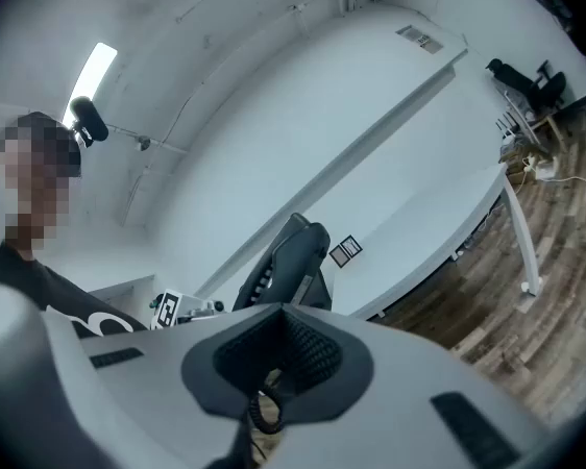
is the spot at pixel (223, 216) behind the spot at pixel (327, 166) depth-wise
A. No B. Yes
B
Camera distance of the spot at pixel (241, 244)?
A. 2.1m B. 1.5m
B
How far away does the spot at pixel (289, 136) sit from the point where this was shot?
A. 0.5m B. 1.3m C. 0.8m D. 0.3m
B
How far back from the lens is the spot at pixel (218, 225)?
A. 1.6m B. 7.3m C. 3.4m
A
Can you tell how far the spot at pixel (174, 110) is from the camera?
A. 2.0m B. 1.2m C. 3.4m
B
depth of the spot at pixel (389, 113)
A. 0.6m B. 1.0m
B
